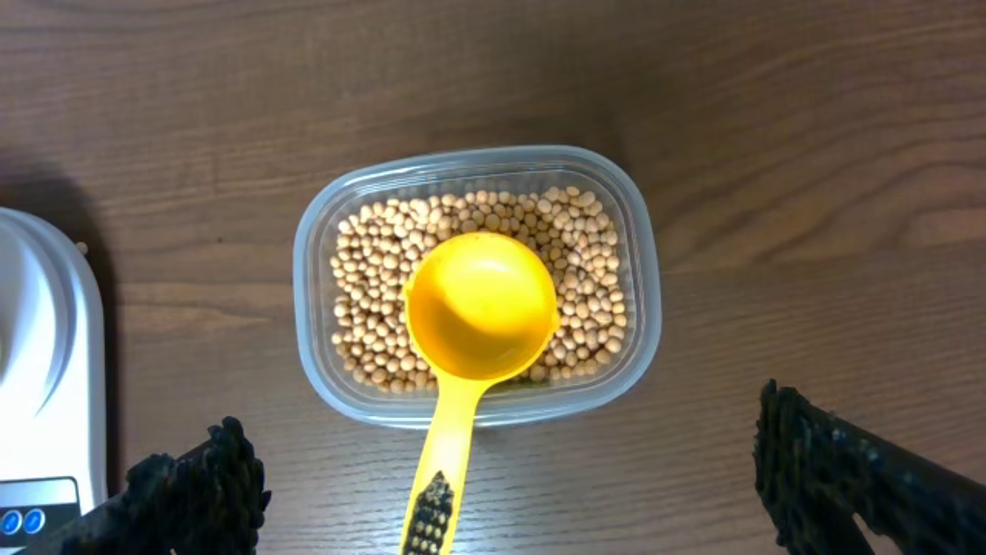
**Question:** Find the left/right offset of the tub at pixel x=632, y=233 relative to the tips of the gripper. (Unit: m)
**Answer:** right 0.063

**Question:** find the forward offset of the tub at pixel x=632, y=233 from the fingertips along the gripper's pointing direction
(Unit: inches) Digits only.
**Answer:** 5.4

